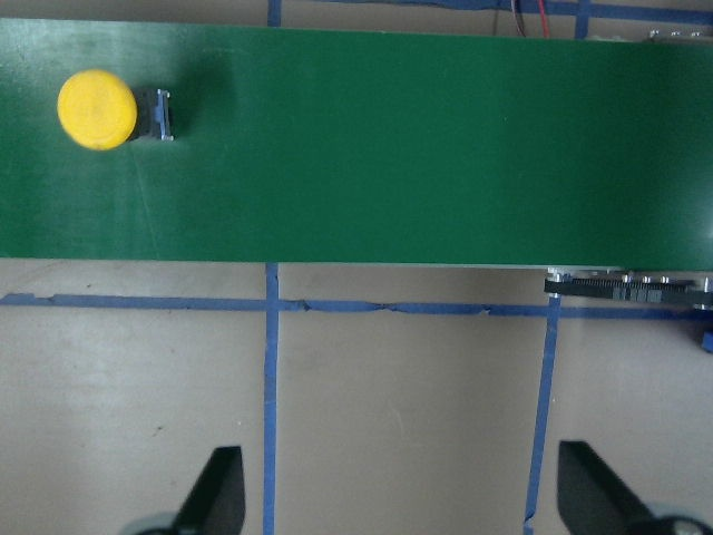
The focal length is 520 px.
[request] Which one is more distant from the lens: the point at (348,183) or the point at (65,332)?
[reply] the point at (65,332)
[request] What's the range from the camera to the point at (364,281) in cm?
[reply] 43.2 cm
[request] From where this photo was taken, how far away is the point at (110,45) in cm?
[reply] 31.8 cm
[request] depth from camera for the point at (608,322)
Answer in cm.
[reply] 45.0 cm
[request] Taking 80 cm as the threshold, is the point at (391,431) beyond it from the camera? Return a boolean.
[reply] false
[request] the depth at the point at (349,79) in cm?
[reply] 32.8 cm
[request] what is distance between the point at (65,332) and the point at (110,45)
Answer in cm.
[reply] 23.7 cm
[request] I'm wondering how far the point at (391,431) is from the point at (348,183). Answer in cm.
[reply] 23.6 cm
